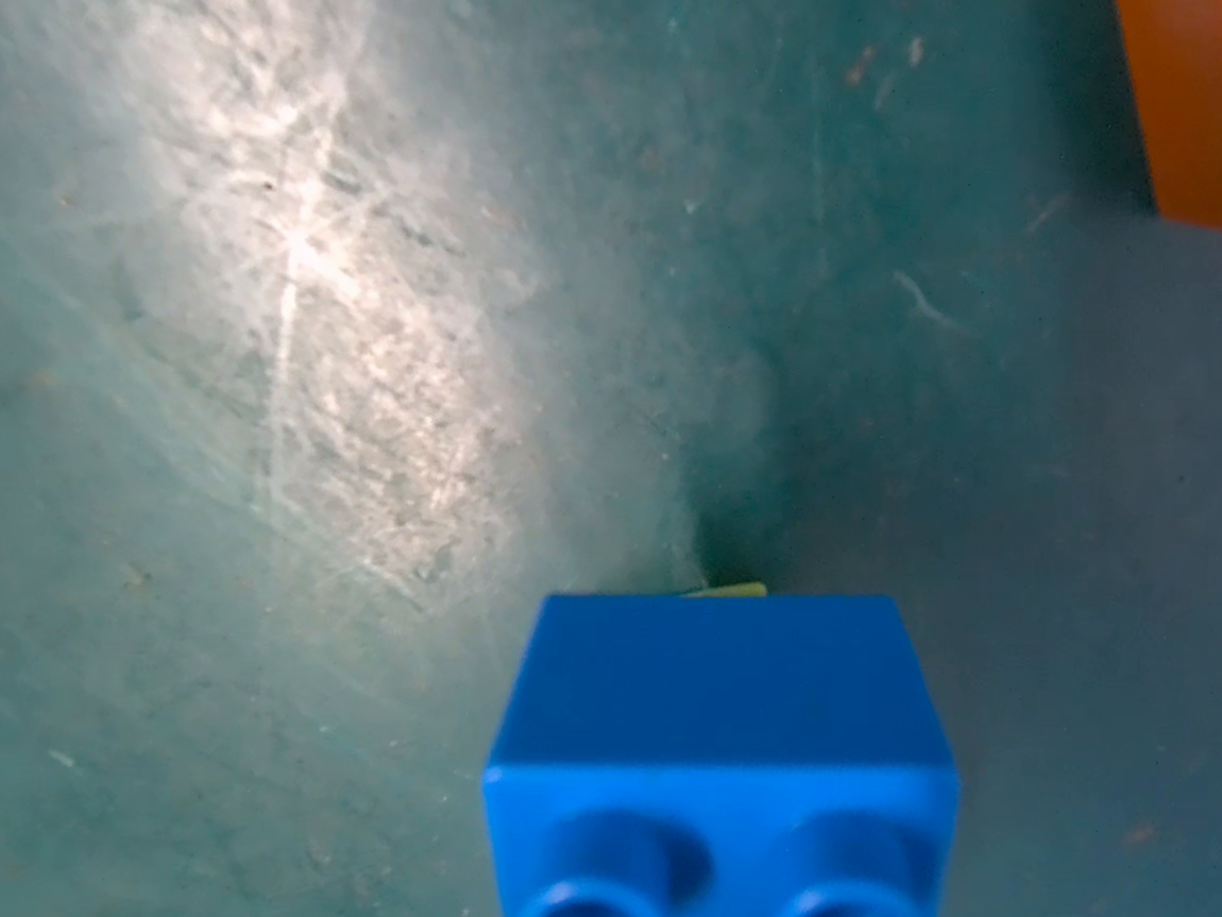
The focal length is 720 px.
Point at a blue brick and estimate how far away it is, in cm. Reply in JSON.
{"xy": [723, 788], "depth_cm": 6.2}
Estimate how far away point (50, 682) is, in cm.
11.9
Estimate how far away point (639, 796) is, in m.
0.062
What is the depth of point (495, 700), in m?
0.123
